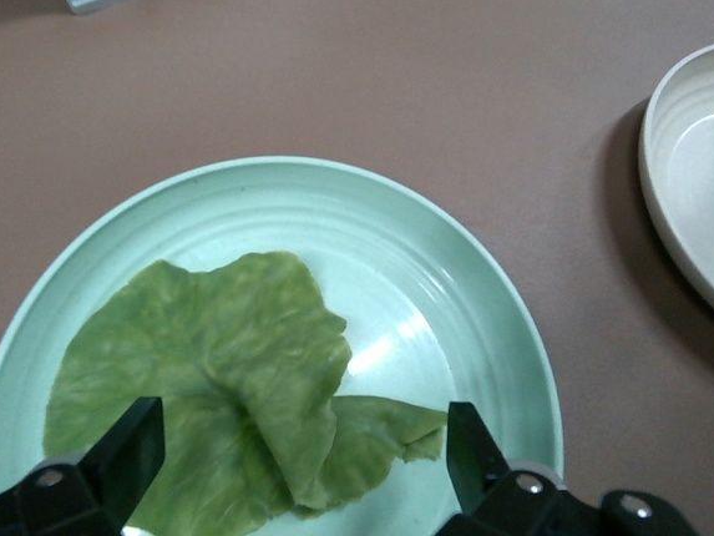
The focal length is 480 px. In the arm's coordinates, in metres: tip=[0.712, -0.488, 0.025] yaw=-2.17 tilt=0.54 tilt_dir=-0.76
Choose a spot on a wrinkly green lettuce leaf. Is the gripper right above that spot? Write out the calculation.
Wrinkly green lettuce leaf: pixel (239, 345)
Going straight down, the gripper lands at: (306, 425)
Gap right in the image ≈ -0.025 m
Gap up in the image ≈ 0.028 m
Image right, in the arm's axes = (cos(yaw), sin(yaw)) = (cos(-2.17), sin(-2.17)) = (-0.564, -0.826)
Image up, in the arm's axes = (-sin(yaw), cos(yaw)) = (0.826, -0.564)
Move = gap right · image right + gap up · image up = -0.025 · (-0.564, -0.826) + 0.028 · (0.826, -0.564) = (0.037, 0.005) m
Goal = tip + move = (0.712, -0.488) + (0.037, 0.005) = (0.749, -0.483) m
Distance to move = √(0.037² + 0.005²) = 0.037 m
Lined up (within 0.02 m)? 0.037 ≥ 0.02, so no
